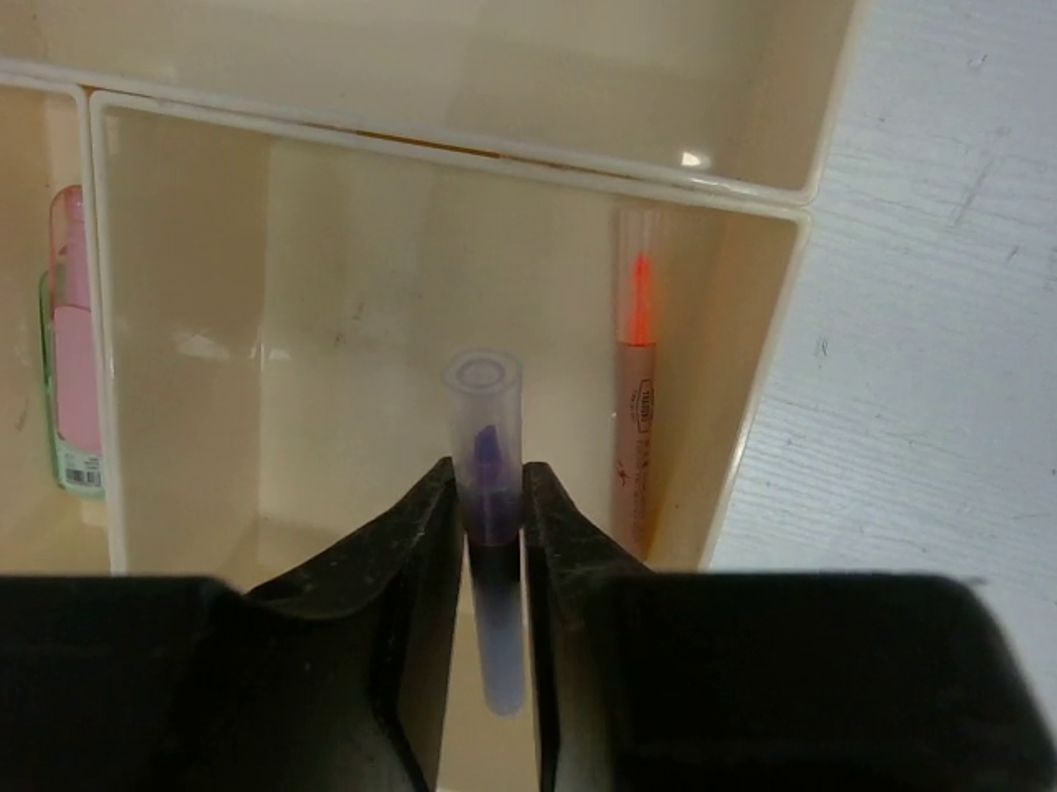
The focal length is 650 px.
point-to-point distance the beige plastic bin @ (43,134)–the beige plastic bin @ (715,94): 20.8 centimeters.
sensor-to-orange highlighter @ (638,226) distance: 19.2 centimeters.
